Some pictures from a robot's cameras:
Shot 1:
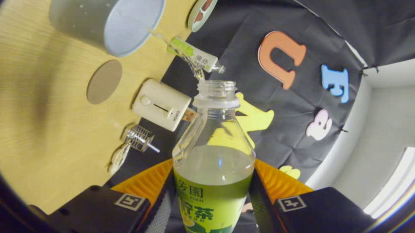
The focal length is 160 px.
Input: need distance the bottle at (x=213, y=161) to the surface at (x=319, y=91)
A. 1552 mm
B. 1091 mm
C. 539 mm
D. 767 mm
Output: B.
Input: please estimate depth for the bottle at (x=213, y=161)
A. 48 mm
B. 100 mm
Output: B.
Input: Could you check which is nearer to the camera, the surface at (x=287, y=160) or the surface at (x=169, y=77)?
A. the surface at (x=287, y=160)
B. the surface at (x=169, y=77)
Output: B.
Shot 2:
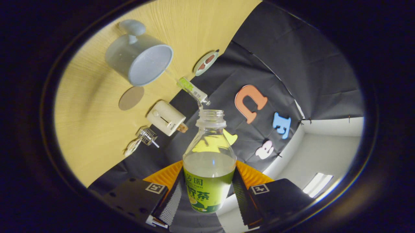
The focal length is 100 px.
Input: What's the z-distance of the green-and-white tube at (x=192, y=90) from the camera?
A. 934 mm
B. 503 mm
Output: B.
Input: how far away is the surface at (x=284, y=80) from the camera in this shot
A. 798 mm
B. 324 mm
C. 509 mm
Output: A.
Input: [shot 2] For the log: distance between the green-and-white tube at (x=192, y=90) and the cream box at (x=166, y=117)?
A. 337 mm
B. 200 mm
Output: B.
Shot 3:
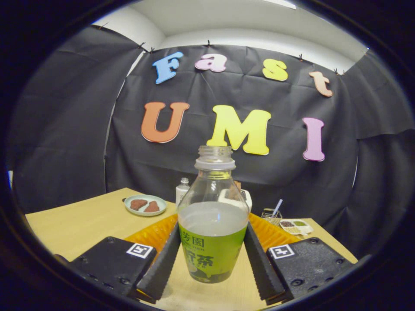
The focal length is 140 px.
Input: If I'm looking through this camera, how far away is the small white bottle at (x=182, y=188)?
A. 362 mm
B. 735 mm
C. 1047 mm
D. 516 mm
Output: D.
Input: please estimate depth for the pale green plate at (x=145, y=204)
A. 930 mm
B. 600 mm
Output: B.
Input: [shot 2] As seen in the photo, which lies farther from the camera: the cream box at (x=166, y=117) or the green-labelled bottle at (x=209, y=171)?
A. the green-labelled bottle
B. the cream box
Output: B.
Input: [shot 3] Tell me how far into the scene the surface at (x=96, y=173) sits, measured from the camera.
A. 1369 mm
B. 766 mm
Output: B.
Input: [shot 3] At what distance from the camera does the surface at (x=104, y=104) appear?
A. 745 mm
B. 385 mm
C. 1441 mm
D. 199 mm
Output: A.
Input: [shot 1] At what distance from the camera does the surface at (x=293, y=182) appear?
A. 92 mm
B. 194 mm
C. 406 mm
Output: A.
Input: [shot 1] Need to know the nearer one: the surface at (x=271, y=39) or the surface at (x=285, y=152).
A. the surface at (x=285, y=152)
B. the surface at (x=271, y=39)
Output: B.
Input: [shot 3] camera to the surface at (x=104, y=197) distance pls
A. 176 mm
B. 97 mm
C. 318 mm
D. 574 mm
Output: D.
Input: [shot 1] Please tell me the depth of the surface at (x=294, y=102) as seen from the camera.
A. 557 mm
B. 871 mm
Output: B.
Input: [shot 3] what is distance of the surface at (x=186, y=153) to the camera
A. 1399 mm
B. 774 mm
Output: B.
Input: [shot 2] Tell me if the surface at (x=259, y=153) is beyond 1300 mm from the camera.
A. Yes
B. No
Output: B.
